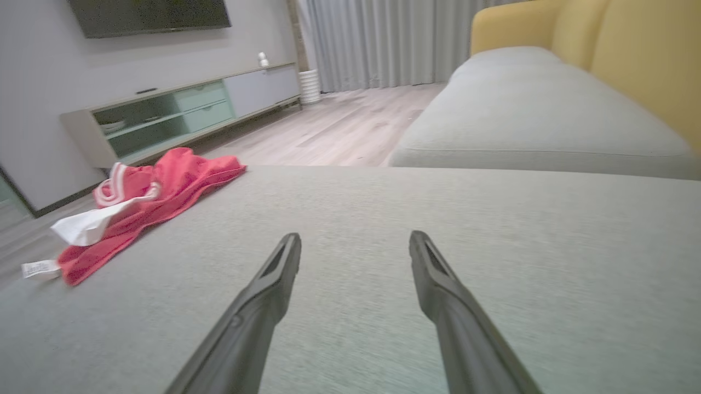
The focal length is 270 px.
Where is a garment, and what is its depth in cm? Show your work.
Position in the image: (165, 188)
Edges: (114, 163), (155, 224)
Span in the image = sqrt((155 - 114)^2 + (224 - 163)^2) = 73 px
True span: about 10.8 cm
Depth = focal length * true span / span in the image = 270 * 10.8 / 73 = 39.9 cm
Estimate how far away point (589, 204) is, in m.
0.26
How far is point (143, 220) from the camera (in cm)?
37.1
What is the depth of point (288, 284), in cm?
9.0
